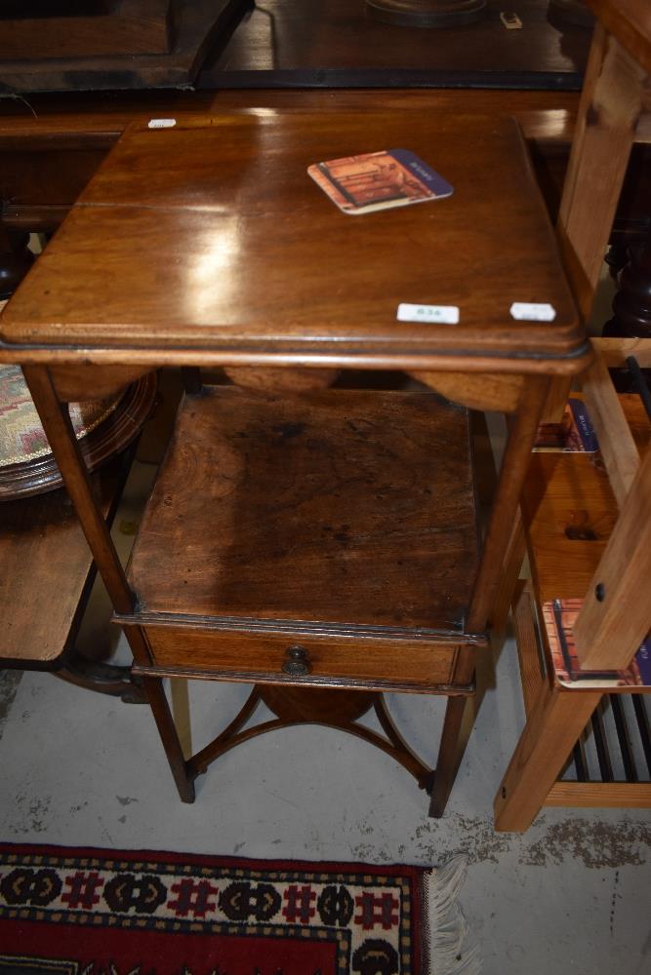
[request] Pick the nearer of the white auction label at (428, 313) and the carved wooden leg at (105, 556).
A. the white auction label
B. the carved wooden leg
[reply] A
[request] which one is more distant the table lower shelf at (312, 539) or the printed coaster card at (378, 180)
A. the table lower shelf
B. the printed coaster card
[reply] A
[request] Depth check: is the table leg at (488, 583) in front of the spot at pixel (231, 781) from the camera's point of view?
A. Yes
B. No
[reply] A
[request] If I'm looking through this camera, how far away is the small drawer at (304, 658)?
A. 0.971 m
B. 0.451 m
[reply] A
[request] How far does the camera sit from the spot at pixel (49, 316)?
A. 0.729 m
B. 0.343 m
C. 1.549 m
D. 0.161 m
[reply] A
[request] Is the distance from the camera to the spot at pixel (165, 170) greater than the distance to the spot at pixel (183, 478)?
A. No
B. Yes
[reply] A
[request] What is the distance between the white auction label at (428, 313) and the carved wooden leg at (105, 556), measured point to point?
A. 0.695 m
B. 0.364 m
[reply] B
